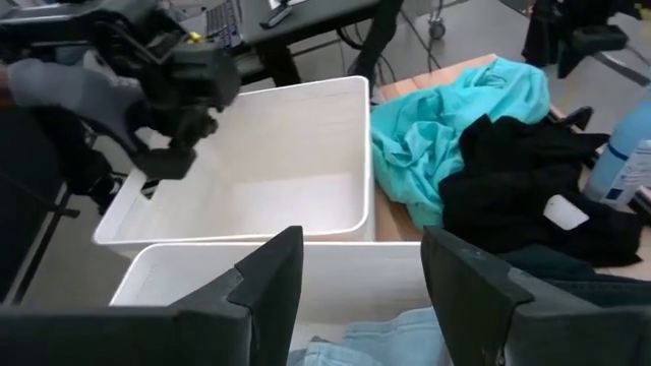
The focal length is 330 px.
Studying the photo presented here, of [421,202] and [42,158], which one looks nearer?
[421,202]

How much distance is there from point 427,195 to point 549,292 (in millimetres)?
476

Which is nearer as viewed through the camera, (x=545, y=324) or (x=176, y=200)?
(x=545, y=324)

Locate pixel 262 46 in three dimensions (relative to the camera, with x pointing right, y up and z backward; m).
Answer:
(-0.188, 0.395, -0.925)

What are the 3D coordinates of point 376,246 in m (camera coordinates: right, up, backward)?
(0.047, -0.061, -0.327)

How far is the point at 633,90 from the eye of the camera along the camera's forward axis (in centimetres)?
185.4

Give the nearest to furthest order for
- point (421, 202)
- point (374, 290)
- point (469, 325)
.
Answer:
point (469, 325) < point (374, 290) < point (421, 202)

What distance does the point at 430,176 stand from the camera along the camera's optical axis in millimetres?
561

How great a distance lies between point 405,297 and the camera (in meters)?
0.385

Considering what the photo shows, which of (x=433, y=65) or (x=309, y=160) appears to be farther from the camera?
(x=433, y=65)

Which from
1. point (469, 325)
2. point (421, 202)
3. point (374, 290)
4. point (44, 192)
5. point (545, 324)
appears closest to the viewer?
point (545, 324)

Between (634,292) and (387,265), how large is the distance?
0.311m

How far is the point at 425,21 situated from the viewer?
277.4 centimetres

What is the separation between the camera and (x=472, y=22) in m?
2.665

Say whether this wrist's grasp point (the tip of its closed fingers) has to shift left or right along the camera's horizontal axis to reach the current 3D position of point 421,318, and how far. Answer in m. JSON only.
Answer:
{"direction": "right", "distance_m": 0.078}

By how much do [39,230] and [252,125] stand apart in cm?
230.2

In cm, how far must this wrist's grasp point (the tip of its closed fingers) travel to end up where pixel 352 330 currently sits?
30.6

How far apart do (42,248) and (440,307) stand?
2667 millimetres

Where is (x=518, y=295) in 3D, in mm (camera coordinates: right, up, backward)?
(35, -21, -61)

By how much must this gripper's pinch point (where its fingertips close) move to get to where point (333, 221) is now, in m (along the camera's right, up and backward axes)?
(-0.004, -0.047, -0.492)

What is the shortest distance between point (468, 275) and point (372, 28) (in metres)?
0.571

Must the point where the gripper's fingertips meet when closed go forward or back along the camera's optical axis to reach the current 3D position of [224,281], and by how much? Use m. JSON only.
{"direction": "back", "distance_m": 0.041}

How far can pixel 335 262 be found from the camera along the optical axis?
14.15 inches

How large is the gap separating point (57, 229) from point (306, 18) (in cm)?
220.7

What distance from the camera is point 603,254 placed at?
459 millimetres

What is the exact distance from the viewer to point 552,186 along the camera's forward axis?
444 millimetres

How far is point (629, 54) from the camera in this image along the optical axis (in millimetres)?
2045
